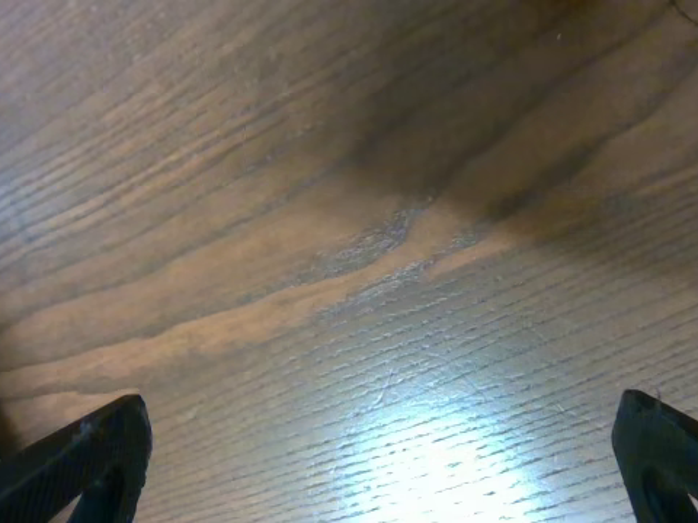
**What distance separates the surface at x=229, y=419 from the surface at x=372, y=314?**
Estimated: 79 mm.

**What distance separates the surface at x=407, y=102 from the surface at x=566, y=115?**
Estimated: 56 mm.

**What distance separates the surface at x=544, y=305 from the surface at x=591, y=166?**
Estimated: 50 mm.

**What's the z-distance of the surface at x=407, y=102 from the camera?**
Around 173 mm.

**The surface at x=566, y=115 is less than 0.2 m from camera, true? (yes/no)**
yes

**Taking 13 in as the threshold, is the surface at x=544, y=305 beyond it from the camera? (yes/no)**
no

